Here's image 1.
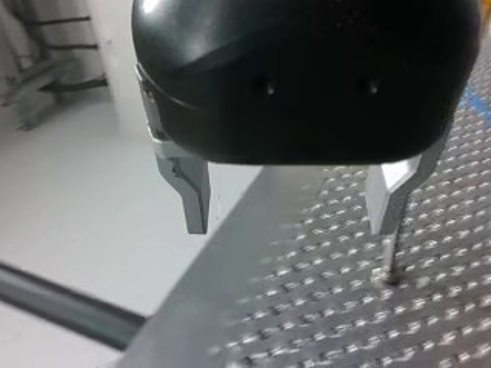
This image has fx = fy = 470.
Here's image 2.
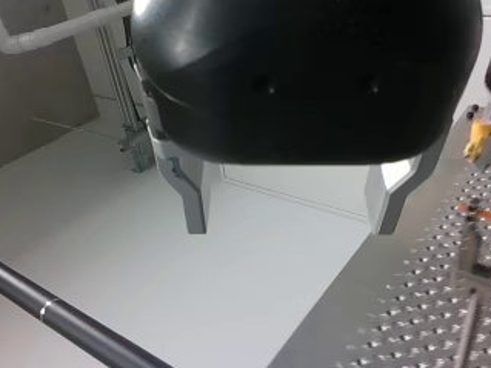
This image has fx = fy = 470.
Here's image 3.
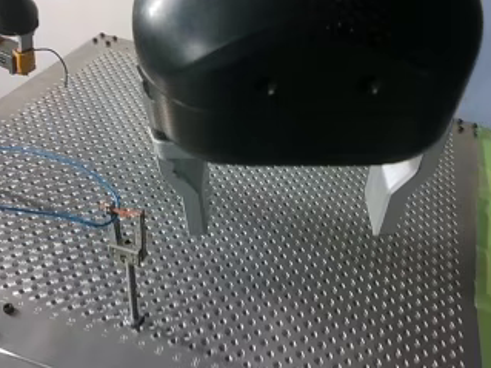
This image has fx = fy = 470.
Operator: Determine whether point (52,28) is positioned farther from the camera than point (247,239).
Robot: yes
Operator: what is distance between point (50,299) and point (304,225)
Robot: About 33.1cm apart.
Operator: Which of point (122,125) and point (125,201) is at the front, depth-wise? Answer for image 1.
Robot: Going with point (125,201).
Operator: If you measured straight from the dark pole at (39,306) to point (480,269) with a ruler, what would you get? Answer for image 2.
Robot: Straight line: 43.9cm.
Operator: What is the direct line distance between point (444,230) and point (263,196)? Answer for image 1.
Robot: 14.5cm
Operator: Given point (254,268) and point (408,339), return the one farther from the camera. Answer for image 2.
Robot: I'd go with point (254,268).
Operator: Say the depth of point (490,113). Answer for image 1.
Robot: Looks like 49.2cm.
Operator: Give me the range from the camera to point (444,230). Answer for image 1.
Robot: It's about 35.2cm away.
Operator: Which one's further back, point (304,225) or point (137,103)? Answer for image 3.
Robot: Looks like point (137,103).
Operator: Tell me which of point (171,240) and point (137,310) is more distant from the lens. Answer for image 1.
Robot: Point (171,240) is the more distant one.
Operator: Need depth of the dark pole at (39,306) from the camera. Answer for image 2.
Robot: That's 50.8cm.
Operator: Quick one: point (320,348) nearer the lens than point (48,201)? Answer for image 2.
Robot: yes
